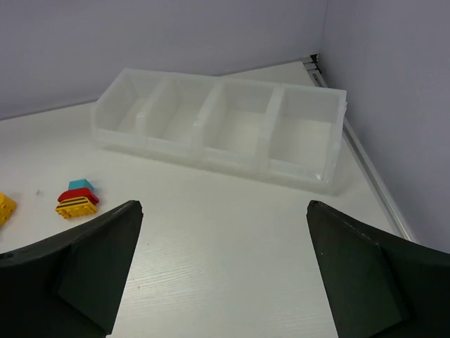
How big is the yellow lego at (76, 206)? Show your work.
True size ~ 6.6 cm
Endpoints: (55, 211), (92, 204)
Apparent size = sqrt((92 - 55)**2 + (211 - 204)**2) = 38 px
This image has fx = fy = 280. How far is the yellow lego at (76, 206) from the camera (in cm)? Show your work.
Depth = focal length * true size / apparent size = 280 * 6.6 / 38 = 48.6 cm
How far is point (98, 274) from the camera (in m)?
0.101
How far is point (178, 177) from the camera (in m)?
0.527
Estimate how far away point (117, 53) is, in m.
0.648
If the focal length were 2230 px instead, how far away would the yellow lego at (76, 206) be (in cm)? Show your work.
Depth = focal length * true size / apparent size = 2230 * 6.6 / 38 = 387.3 cm
